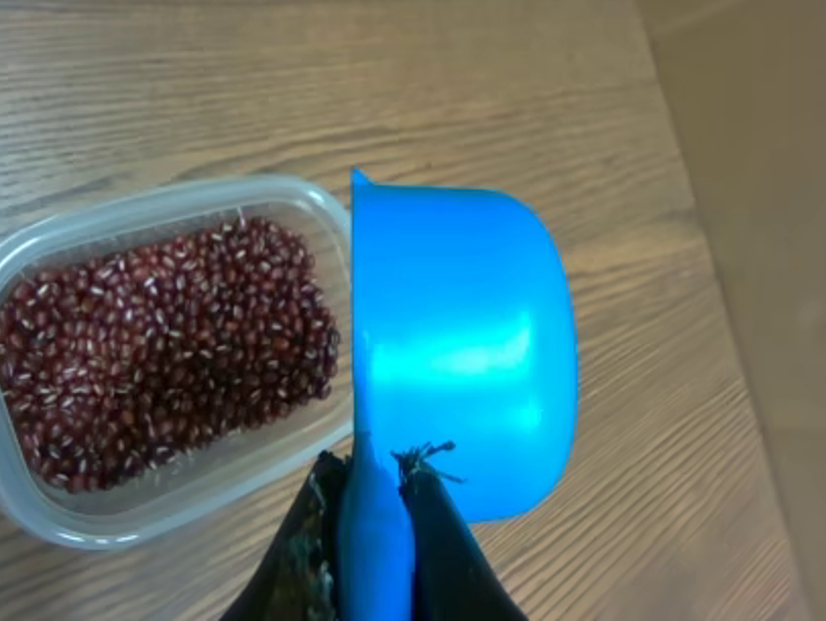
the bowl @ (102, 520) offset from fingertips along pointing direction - 93 millimeters.
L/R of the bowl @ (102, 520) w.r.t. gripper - Left.
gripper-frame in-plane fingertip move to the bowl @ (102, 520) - 99 millimeters to the left; 105 millimeters down.
